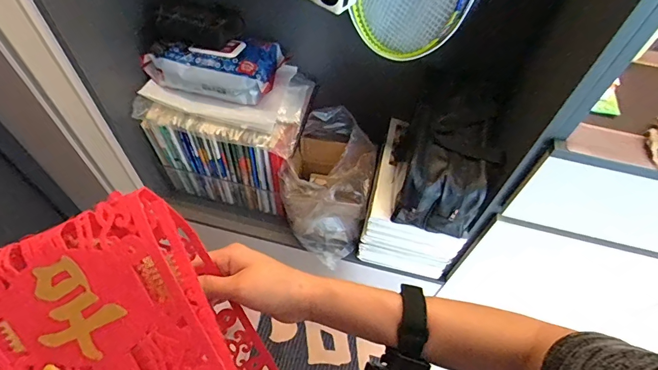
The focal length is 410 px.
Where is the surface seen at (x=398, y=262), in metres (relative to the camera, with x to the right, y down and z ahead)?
(0.173, 0.194, 1.012)

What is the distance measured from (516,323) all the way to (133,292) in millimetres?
325

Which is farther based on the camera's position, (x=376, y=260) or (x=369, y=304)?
(x=376, y=260)

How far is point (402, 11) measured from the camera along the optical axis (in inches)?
27.43

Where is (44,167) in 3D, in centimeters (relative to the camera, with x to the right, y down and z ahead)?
(-63.2, -3.8, 90.2)

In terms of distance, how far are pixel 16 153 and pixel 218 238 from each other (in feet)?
1.559

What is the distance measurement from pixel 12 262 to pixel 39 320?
45mm

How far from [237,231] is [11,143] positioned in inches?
20.60

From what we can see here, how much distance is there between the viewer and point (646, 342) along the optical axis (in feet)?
2.905

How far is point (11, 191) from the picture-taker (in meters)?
0.862

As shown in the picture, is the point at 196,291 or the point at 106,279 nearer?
the point at 106,279

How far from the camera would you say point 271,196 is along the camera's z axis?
1036 mm

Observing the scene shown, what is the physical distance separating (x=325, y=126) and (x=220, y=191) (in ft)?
1.131

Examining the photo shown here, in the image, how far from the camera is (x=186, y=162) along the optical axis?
3.297 feet

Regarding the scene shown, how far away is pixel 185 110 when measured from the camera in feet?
2.946

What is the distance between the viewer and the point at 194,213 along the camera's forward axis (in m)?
1.091

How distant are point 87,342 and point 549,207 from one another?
0.689m

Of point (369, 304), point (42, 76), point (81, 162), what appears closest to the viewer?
point (369, 304)

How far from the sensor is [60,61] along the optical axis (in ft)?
2.284

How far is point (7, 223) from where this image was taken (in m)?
0.864

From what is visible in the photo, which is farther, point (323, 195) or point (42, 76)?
point (323, 195)

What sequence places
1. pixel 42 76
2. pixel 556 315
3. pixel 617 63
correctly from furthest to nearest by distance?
1. pixel 556 315
2. pixel 617 63
3. pixel 42 76

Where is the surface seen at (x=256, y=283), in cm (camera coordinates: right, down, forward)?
(-6.3, 8.6, 35.7)
